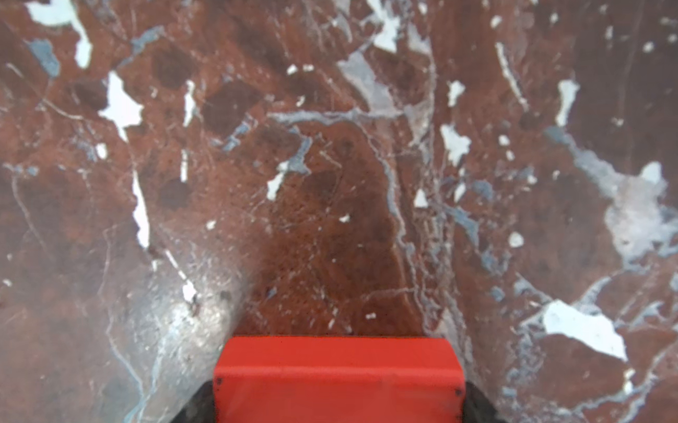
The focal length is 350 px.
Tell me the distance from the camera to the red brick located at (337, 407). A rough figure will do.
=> approximately 87 mm
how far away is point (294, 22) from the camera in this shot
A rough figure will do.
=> approximately 81 mm
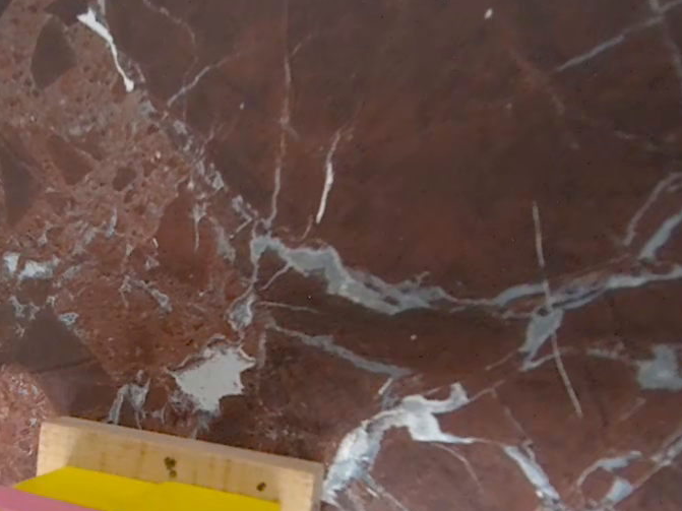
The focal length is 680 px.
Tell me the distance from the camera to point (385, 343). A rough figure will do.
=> approximately 174 mm
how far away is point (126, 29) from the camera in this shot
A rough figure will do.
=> approximately 192 mm
